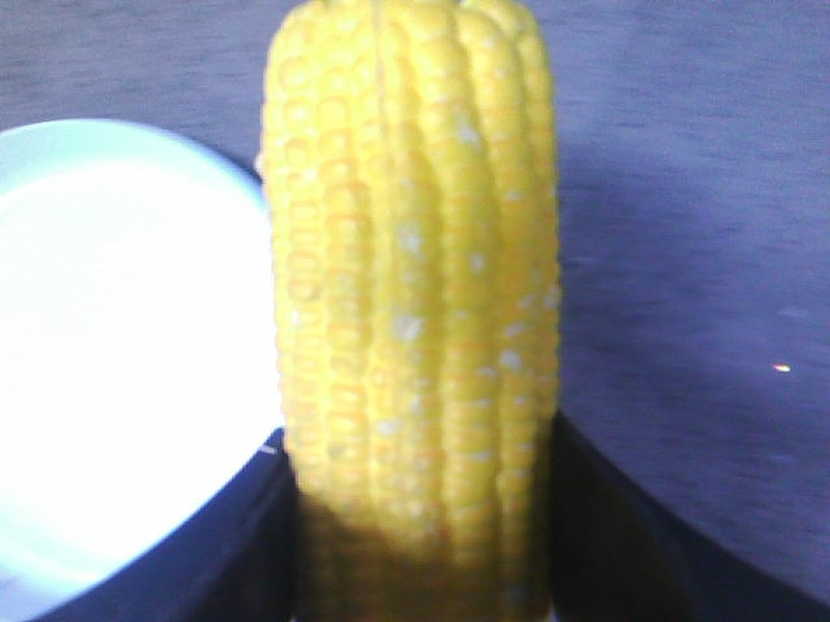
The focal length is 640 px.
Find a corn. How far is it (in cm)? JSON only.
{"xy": [413, 298], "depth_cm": 8.4}
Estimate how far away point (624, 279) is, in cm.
23.7
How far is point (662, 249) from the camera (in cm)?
23.7
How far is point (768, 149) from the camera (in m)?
0.24
